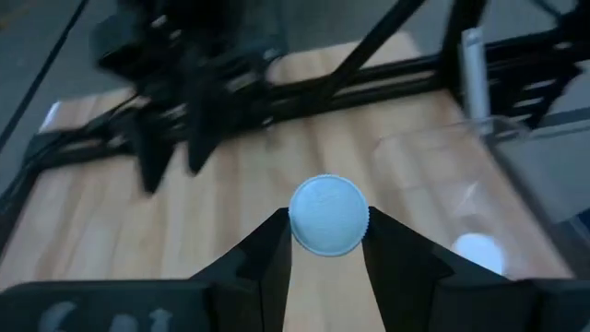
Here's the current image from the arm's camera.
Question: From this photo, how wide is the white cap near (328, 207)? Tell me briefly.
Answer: The white cap near (328, 207): about 24 millimeters.

